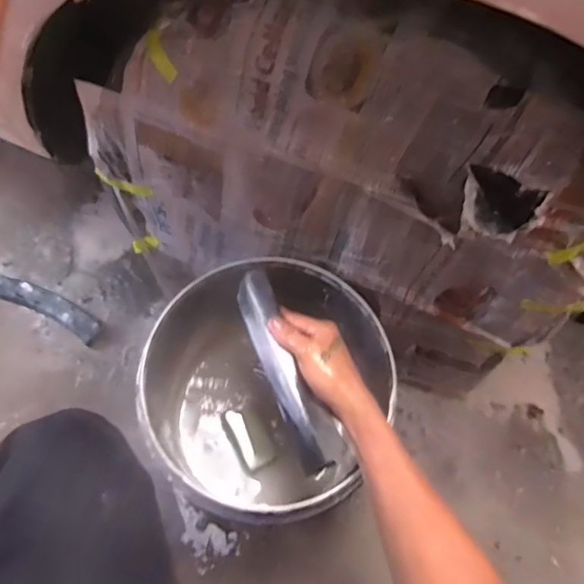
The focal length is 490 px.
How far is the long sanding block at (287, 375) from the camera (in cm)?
56.2
